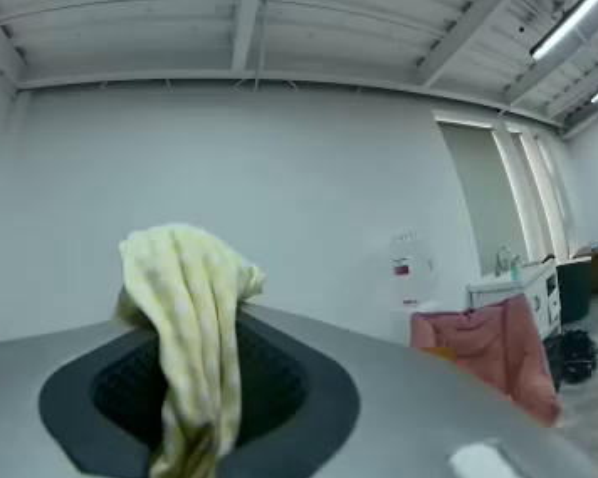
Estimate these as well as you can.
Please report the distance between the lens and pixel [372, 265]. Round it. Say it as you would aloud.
one hundred eighty-eight centimetres
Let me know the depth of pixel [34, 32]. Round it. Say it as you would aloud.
seventy-four centimetres
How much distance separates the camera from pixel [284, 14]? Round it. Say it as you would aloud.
one hundred thirty-five centimetres
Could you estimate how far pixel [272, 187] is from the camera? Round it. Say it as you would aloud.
one hundred seventy-two centimetres
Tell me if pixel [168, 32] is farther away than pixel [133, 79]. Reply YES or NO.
NO
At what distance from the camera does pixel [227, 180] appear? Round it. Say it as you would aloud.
one hundred sixty-two centimetres
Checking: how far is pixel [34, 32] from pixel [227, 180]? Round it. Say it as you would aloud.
one hundred eighty-eight centimetres
